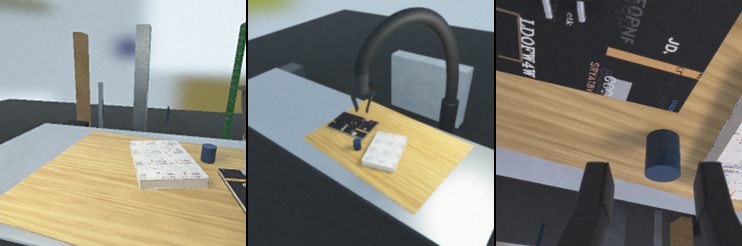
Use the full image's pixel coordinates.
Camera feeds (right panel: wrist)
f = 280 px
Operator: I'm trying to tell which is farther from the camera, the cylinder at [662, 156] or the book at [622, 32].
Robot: the cylinder
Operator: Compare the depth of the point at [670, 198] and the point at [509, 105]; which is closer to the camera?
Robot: the point at [509, 105]
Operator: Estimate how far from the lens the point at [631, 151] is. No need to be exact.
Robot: 32cm
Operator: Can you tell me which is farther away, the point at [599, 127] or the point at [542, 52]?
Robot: the point at [599, 127]
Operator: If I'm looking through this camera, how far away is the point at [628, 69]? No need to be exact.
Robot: 20cm
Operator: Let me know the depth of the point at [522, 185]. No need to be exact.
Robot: 252cm
